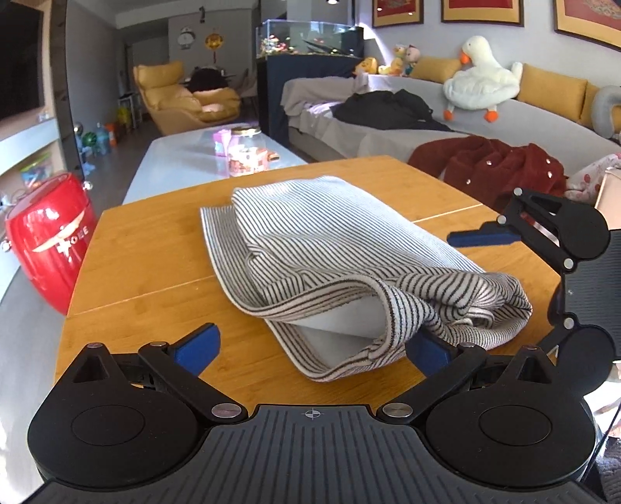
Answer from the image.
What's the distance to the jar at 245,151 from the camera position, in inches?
Roughly 30 inches.
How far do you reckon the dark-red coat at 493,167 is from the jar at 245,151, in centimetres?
Roughly 73 centimetres.
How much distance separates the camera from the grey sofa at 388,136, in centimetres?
Roughly 122 centimetres.
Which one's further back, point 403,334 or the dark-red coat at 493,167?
The dark-red coat at 493,167.
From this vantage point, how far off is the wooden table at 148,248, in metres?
Roughly 0.31 metres.
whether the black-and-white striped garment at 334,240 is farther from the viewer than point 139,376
Yes.
